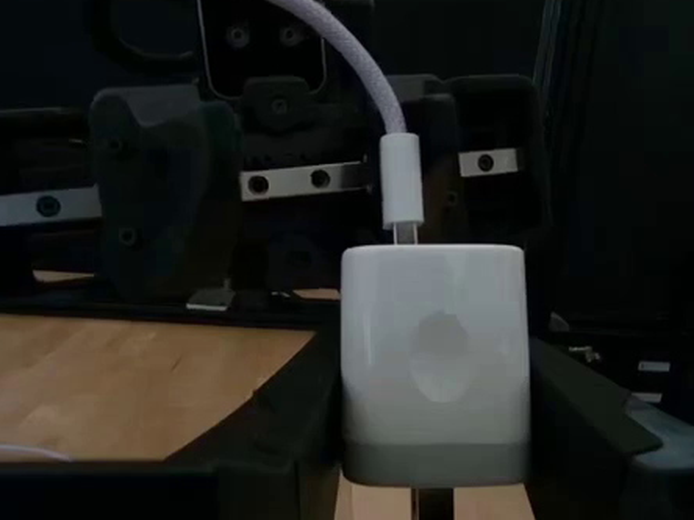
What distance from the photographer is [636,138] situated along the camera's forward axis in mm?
608

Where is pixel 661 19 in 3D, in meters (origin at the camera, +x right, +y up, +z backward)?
(0.381, 0.292, -0.590)

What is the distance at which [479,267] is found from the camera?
0.272ft

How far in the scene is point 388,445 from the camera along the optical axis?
80 millimetres

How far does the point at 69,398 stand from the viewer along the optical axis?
44.9 cm

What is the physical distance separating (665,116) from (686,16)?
0.397ft

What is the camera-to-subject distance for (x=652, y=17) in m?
0.589

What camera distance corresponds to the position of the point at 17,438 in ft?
1.286

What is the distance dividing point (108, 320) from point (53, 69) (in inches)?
24.52

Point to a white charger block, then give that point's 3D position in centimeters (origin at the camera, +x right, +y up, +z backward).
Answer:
(436, 359), at (1.5, -1.6, -8.1)

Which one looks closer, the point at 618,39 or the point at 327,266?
the point at 327,266

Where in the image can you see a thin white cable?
[355,55]

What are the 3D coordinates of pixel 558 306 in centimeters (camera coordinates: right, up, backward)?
(27.7, -6.1, -64.8)

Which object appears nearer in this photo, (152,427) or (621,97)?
(152,427)

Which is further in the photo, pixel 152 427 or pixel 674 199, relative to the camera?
pixel 674 199

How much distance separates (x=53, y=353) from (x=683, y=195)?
75.5 centimetres

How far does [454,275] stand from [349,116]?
101mm

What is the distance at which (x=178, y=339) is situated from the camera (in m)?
0.579

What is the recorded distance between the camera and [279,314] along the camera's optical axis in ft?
2.059
